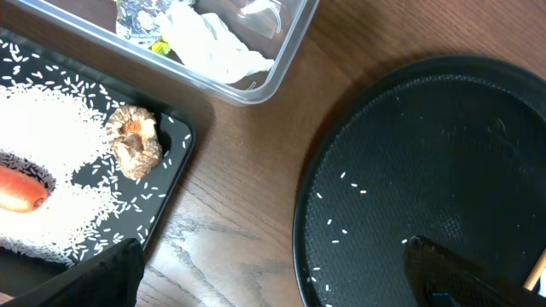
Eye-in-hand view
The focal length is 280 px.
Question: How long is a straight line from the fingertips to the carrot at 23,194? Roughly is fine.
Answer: ~10 inches

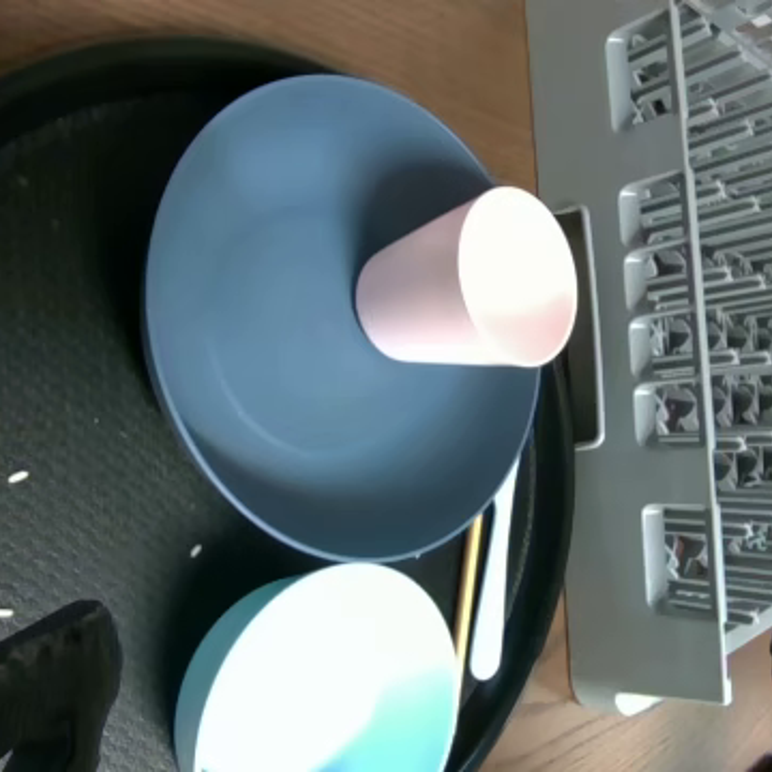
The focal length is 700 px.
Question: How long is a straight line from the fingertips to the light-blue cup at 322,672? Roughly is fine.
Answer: ~9 inches

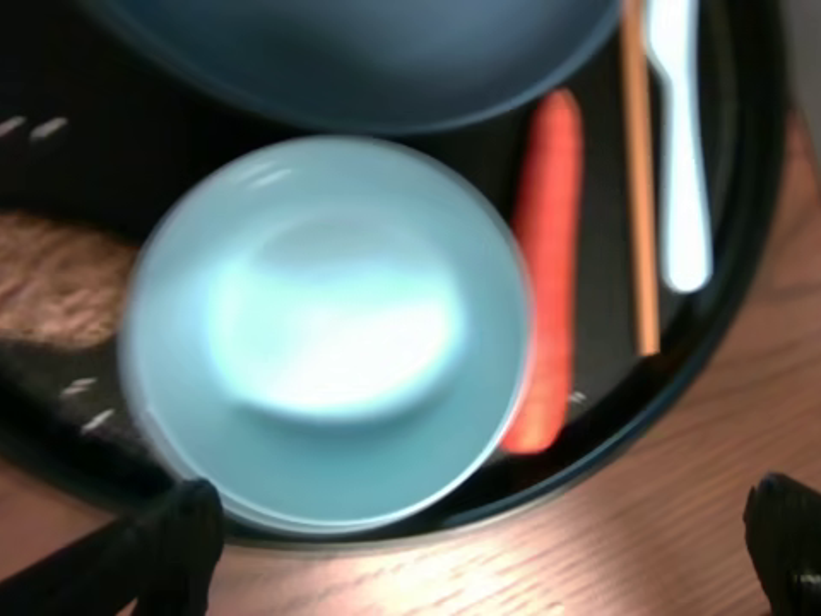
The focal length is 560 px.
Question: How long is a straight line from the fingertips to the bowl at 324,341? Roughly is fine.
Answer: ~5 inches

